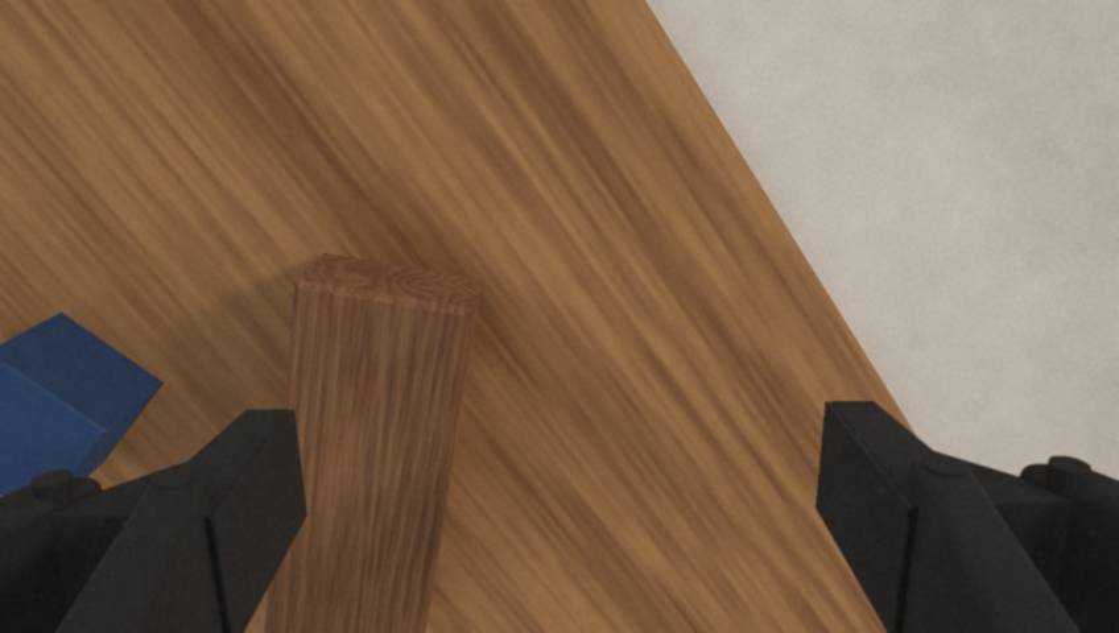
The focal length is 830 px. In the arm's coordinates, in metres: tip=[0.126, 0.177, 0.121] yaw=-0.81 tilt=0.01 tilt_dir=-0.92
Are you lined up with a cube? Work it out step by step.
Cube: pixel (65, 401)
Where the gripper would land: (555, 331)
Error right in the image: about -0.099 m
Error up in the image: about -0.005 m
Image right, in the arm's axes = (cos(yaw), sin(yaw)) = (cos(-0.81), sin(-0.81)) = (0.689, -0.724)
Image up, in the arm's axes = (-sin(yaw), cos(yaw)) = (0.724, 0.689)
Move = error right * image right + error up * image up = -0.099 * (0.689, -0.724) + (-0.005) * (0.724, 0.689) = (-0.072, 0.068) m
New position = tip + move = (0.126, 0.177) + (-0.072, 0.068) = (0.054, 0.245) m
Length of the move = sqrt((-0.072)^2 + 0.068^2) = 0.099 m
Lined up (within 0.02 m)? 0.099 >= 0.02, so no
